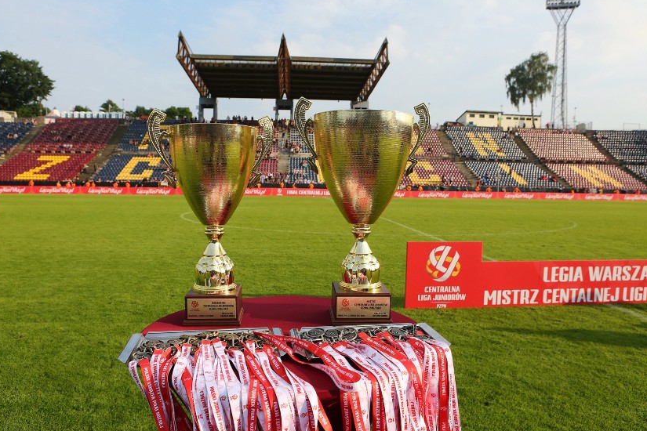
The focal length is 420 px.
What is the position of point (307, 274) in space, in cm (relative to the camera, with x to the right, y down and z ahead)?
(-25, 88, 634)

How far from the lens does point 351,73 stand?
32.3 meters

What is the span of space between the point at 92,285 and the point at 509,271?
17.4ft

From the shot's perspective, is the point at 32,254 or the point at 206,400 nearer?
the point at 206,400

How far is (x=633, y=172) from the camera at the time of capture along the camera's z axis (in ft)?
120

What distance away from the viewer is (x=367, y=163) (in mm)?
1804

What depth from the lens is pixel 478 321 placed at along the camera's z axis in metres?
4.52

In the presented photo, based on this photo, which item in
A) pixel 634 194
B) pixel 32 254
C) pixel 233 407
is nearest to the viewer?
pixel 233 407

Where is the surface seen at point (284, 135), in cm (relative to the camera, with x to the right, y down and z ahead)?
(-370, -760, 4005)

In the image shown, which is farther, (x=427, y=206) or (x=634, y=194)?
(x=634, y=194)

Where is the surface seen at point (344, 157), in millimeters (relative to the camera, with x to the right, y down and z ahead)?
(91, -247, 1815)

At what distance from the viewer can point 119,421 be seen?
2659 mm

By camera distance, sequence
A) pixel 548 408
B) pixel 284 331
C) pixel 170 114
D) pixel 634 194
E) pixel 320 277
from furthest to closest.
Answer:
1. pixel 170 114
2. pixel 634 194
3. pixel 320 277
4. pixel 548 408
5. pixel 284 331

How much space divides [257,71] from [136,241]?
85.2 ft

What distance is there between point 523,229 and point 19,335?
12.0 metres

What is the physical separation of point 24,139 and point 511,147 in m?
45.2

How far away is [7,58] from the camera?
60060 millimetres

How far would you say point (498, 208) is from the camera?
19.5 m

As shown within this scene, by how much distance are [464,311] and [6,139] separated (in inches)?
1792

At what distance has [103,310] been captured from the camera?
463 cm

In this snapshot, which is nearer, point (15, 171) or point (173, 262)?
point (173, 262)

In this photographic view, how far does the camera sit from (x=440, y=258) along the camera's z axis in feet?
15.7

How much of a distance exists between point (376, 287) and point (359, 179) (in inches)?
19.5
